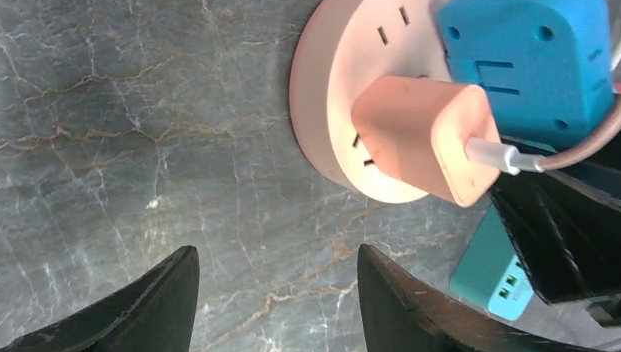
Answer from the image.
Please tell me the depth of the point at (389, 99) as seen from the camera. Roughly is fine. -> roughly 16 cm
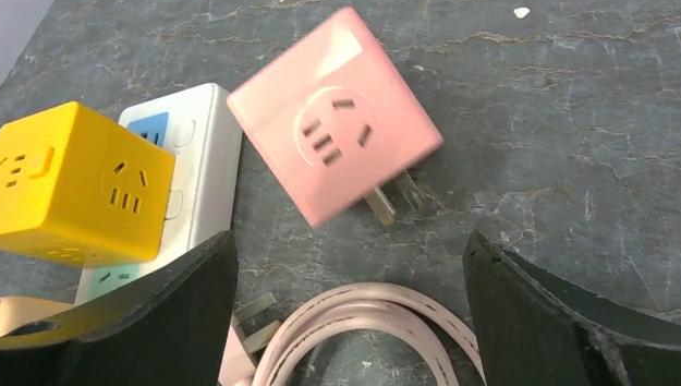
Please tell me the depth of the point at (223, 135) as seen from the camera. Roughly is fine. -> roughly 26 cm
